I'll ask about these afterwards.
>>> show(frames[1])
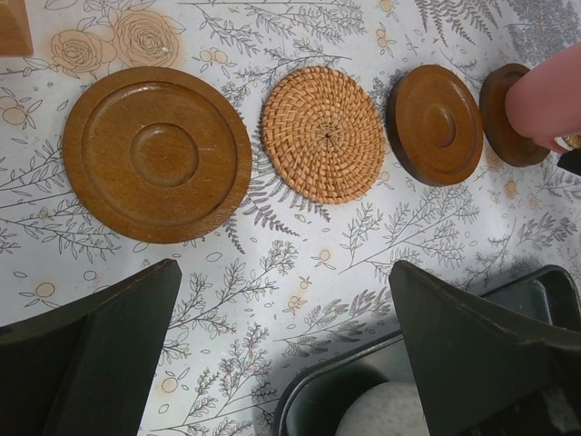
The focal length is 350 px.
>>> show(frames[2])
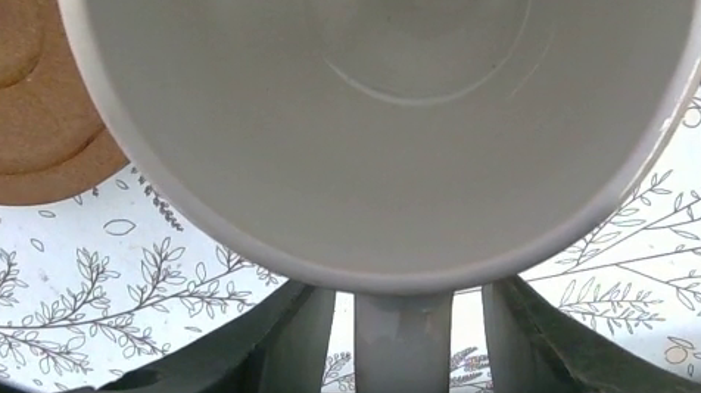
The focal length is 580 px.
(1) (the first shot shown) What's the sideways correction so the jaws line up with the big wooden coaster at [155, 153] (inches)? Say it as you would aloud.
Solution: Three inches to the left
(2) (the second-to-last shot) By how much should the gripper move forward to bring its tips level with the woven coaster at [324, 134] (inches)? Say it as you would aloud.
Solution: Six inches
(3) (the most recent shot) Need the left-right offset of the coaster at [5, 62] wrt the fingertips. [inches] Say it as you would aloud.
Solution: Four inches to the left
